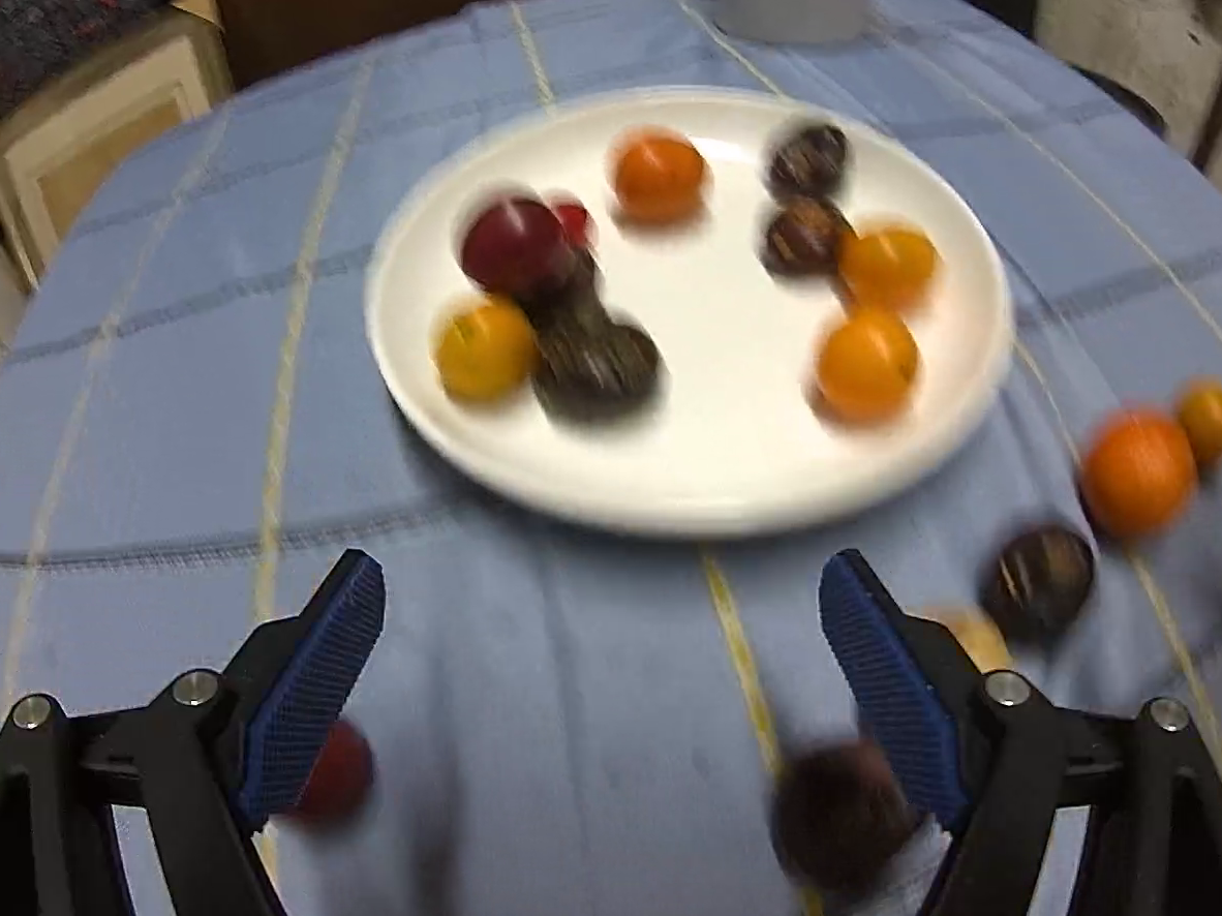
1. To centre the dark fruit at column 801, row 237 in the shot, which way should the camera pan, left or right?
right
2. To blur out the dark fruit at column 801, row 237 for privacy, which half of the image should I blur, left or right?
right
